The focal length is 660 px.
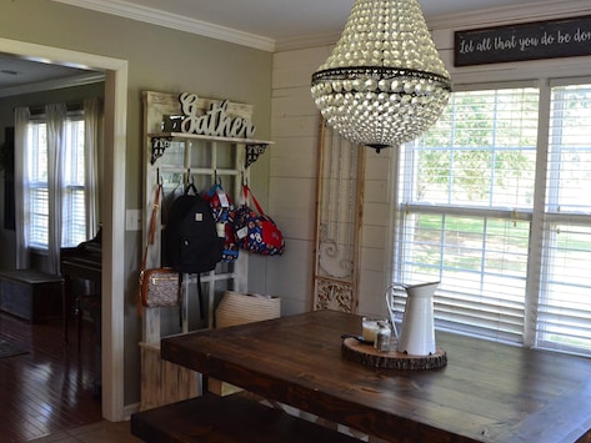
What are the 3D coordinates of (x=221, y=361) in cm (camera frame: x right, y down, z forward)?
(-27, 51, 241)

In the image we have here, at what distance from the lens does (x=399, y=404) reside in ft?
6.42

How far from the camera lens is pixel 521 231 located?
11.1 feet

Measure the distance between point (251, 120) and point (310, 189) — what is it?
1.98 ft

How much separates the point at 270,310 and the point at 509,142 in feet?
5.77

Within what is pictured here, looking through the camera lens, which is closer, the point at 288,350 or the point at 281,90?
the point at 288,350

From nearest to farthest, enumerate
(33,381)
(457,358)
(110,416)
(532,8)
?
(457,358), (532,8), (110,416), (33,381)

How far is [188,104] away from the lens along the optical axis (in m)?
3.86

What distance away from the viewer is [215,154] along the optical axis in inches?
164

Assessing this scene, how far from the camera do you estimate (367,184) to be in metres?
4.01

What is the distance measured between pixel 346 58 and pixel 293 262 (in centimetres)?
249

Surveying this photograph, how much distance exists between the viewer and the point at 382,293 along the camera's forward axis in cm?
395

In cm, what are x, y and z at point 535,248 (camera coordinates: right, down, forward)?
(123, 14, 332)

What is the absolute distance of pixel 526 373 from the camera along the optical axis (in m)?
2.31

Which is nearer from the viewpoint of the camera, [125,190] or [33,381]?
[125,190]

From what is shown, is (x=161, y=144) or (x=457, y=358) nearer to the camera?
(x=457, y=358)

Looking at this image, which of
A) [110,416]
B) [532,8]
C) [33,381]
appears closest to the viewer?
[532,8]

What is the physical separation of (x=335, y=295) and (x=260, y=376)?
1.99 meters

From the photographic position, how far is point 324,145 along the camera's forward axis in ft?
13.9

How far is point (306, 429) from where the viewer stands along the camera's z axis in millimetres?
2514

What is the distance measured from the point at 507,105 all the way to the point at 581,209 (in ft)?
2.20

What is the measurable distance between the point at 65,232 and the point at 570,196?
517cm

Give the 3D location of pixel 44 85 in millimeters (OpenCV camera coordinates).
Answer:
(-2620, -1423, 7052)
